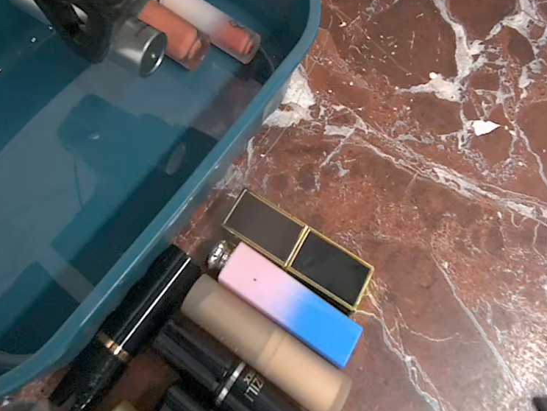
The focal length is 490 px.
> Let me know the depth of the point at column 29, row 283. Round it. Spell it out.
Ten inches
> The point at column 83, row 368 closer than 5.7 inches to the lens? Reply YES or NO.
NO
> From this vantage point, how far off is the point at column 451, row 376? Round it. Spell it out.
Ten inches
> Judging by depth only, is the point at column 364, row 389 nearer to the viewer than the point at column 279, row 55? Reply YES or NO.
YES
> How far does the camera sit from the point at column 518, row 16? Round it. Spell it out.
Thirteen inches
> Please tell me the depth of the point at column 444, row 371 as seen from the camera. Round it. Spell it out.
Ten inches
